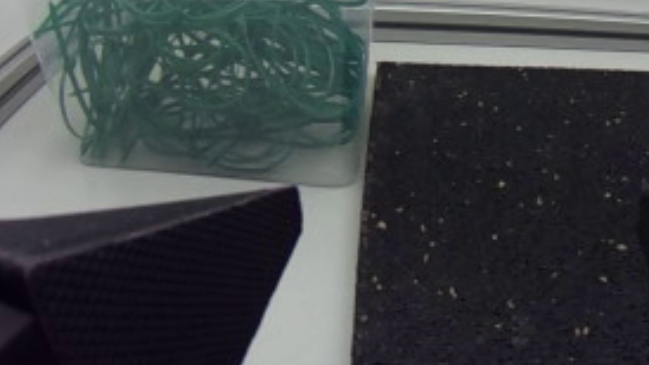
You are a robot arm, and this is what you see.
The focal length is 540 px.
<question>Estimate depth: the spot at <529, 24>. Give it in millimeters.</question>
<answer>545 mm</answer>
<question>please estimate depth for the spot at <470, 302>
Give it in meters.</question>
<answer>0.271 m</answer>
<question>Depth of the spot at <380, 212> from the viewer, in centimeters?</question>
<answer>33.3 cm</answer>
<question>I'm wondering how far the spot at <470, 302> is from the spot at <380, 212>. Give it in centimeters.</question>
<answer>8.7 cm</answer>
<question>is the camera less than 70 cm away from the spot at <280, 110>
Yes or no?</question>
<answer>Yes</answer>
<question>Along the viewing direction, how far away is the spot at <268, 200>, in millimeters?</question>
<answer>100 mm</answer>
